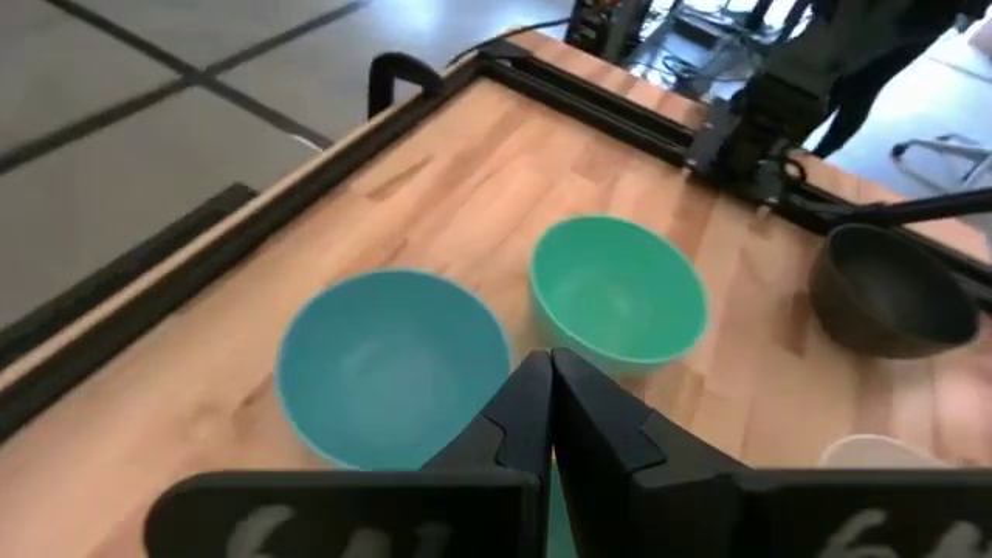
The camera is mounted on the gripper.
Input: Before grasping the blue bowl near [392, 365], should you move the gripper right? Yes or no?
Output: No
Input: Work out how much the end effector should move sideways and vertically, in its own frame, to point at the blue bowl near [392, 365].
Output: Left by 9.4 centimeters, down by 13.4 centimeters
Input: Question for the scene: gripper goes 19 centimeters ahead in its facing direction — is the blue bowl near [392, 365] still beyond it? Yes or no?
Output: Yes
